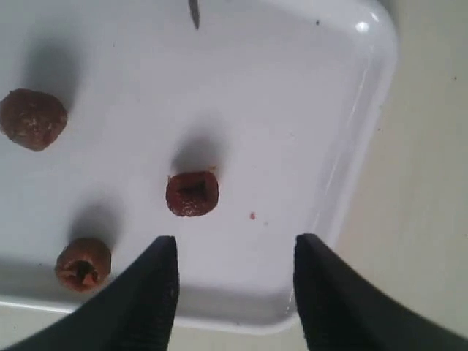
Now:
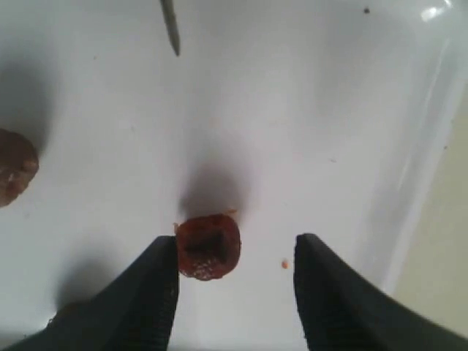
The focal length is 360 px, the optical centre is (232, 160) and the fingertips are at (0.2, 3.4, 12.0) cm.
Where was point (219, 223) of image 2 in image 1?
[203, 174]
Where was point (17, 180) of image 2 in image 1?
[53, 130]
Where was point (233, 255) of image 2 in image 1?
[213, 198]
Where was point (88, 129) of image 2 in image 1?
[106, 96]
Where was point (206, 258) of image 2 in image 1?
[192, 197]
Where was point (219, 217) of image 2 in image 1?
[203, 172]
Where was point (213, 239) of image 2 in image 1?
[198, 185]
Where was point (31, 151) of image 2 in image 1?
[64, 110]
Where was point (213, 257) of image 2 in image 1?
[197, 197]
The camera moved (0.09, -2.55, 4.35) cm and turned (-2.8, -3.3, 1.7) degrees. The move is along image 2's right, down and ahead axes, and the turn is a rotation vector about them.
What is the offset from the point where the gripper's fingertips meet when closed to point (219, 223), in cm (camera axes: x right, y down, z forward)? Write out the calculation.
Same point in image 1: (203, 174)
Lens distortion: small
With the camera's turn undone = (203, 174) rotated by (2.8, 3.3, -1.7) degrees = (224, 157)
Shift in y = 157 - 223 = -66 px
Pixels from centre = 157 - 160 = -3 px
Depth = (focal length * move down - pixels from centre * move ahead) / shift = (360 * (-2.55) - (-3) * 4.35) / (-66) = (-918 - (-13.05)) / (-66) = -904.95 / (-66) = 13.7 cm
Right of the camera = (x - centre x) * depth / focal length = (219 - 232) * 13.7 / 360 = -0.5 cm
Down from the camera = (y - centre y) * depth / focal length = (223 - 160) * 13.7 / 360 = 2.4 cm
Offset = (right, down, depth) - fingertips = (-0.5, 2.4, 13.7) - (0.2, 3.4, 12.0) = (-0.7, -1.0, 1.7) cm
Is that point where the fingertips would close? no
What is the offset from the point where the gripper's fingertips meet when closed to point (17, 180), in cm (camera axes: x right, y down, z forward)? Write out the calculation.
Same point in image 1: (53, 130)
Lens distortion: small
With the camera's turn undone = (53, 130) rotated by (2.8, 3.3, -1.7) degrees = (76, 118)
Shift in y = 118 - 180 = -62 px
Pixels from centre = 118 - 160 = -42 px
Depth = (focal length * move down - pixels from centre * move ahead) / shift = (360 * (-2.55) - (-42) * 4.35) / (-62) = (-918 - (-182.7)) / (-62) = -735.3 / (-62) = 11.9 cm
Right of the camera = (x - centre x) * depth / focal length = (17 - 232) * 11.9 / 360 = -7.1 cm
Down from the camera = (y - centre y) * depth / focal length = (180 - 160) * 11.9 / 360 = 0.7 cm
Offset = (right, down, depth) - fingertips = (-7.1, 0.7, 11.9) - (0.2, 3.4, 12.0) = (-7.3, -2.7, -0.1) cm
Is that point where the fingertips would close? no
